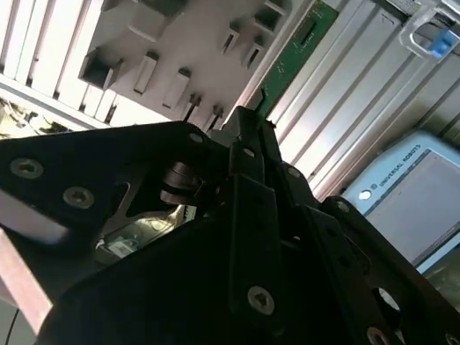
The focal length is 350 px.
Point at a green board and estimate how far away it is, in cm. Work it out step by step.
Location: (320, 18)
Opposite edges: (258, 110), (328, 6)
Size in the image = √((328 − 258)² + (110 − 6)²) = 125 px
Physical size ≈ 5.7 cm
Distance = focal length × physical size / size in the image = 350 × 5.7 / 125 = 16.0 cm
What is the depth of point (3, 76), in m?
0.488
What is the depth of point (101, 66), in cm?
46.7
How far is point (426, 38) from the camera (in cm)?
30.6
